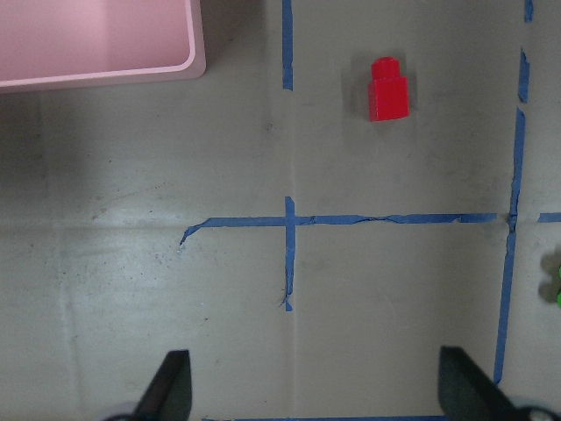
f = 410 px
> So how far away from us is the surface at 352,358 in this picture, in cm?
Roughly 45.5 cm from the viewpoint.
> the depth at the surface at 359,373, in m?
Maybe 0.458 m.
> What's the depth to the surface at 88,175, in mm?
The depth is 418 mm.
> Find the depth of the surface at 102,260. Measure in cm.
Somewhere near 43.4 cm.
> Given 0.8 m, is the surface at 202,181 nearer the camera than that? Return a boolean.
true
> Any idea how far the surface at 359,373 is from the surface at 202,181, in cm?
Best guess: 27.5 cm.
